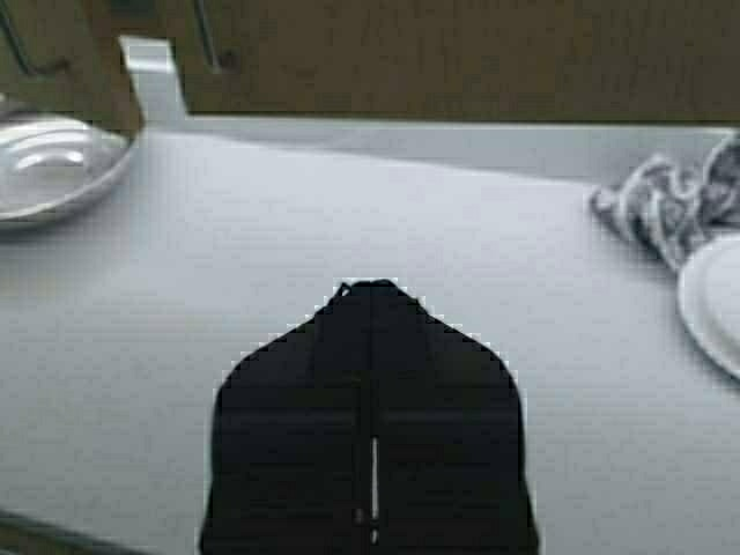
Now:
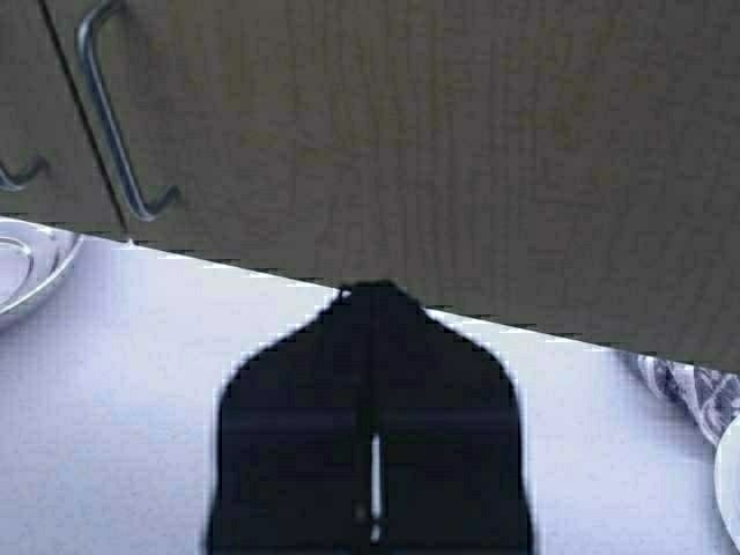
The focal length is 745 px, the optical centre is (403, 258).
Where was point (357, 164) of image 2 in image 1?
out of view
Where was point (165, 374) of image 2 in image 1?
[225, 253]
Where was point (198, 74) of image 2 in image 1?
out of view
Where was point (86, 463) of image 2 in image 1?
[165, 318]
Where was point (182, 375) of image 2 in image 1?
[239, 253]
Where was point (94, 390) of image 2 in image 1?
[165, 267]
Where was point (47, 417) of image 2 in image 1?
[128, 288]
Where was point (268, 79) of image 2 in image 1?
out of view
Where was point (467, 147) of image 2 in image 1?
out of view
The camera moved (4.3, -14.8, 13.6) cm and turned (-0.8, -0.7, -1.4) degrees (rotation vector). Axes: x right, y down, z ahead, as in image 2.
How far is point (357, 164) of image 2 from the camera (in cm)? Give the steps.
Match in image 1: out of view, so can't triangulate
Depth by eye: about 31.6 cm
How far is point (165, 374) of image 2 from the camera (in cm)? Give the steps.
Match in image 1: (225, 253)
Lens distortion: small
With the camera's turn undone = (225, 253) rotated by (0.8, 0.7, 1.4) degrees = (235, 238)
Parallax in y = 238 - 374 = -136 px
Pixels from centre = 238 - 258 = -20 px
Depth = (focal length * move down - pixels from centre * move ahead) / parallax = (745 * (-14.8) - (-20) * 13.6) / (-136) = (-11026 - (-272)) / (-136) = -10754 / (-136) = 79.1 cm
